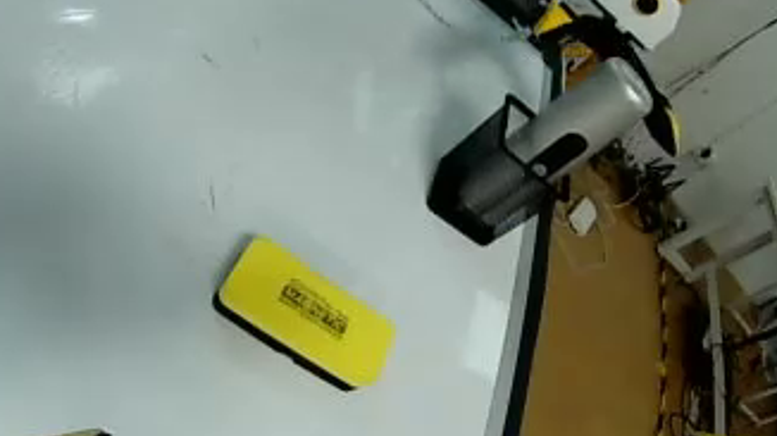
[INFO] the rectangular yellow eraser long side: 10.6 centimetres
